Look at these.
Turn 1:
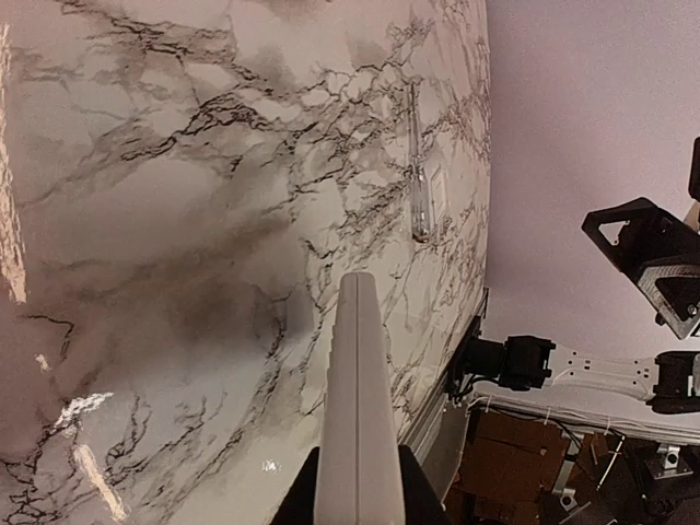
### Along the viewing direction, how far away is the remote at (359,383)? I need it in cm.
8.8 cm

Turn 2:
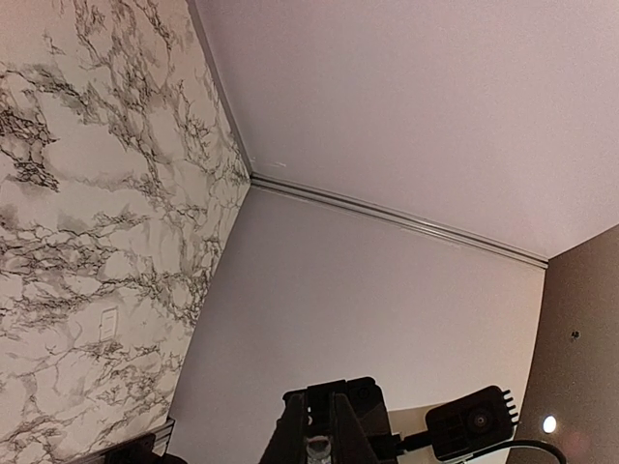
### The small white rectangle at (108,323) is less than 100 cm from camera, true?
yep

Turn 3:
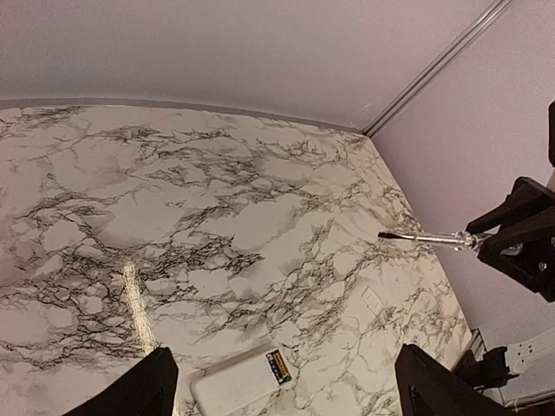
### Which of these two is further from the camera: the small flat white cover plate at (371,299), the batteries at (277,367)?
the small flat white cover plate

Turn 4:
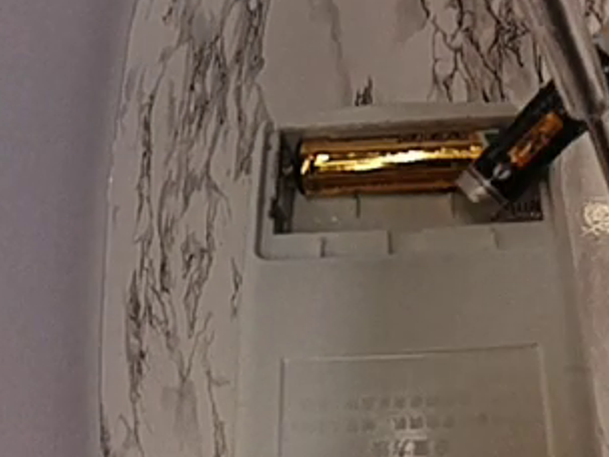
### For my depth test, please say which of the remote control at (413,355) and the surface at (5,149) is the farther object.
the surface at (5,149)

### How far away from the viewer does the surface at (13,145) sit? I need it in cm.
56.7 cm

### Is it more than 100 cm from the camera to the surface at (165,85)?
nope

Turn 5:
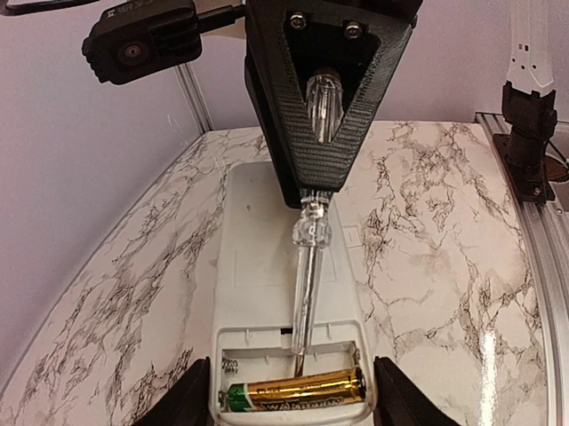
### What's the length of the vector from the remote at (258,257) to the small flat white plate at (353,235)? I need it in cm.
29.2 cm

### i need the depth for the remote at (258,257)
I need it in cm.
11.7 cm

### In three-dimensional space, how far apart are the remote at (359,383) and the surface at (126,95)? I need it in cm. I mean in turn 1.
10.6 cm

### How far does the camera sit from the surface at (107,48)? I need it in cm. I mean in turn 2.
27.7 cm

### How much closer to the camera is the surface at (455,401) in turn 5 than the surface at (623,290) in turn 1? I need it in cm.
41.3 cm

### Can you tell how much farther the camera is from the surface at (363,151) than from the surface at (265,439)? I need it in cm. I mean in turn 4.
2.6 cm

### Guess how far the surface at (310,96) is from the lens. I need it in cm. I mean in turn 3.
69.2 cm

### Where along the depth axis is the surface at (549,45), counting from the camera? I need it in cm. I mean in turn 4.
7.4 cm

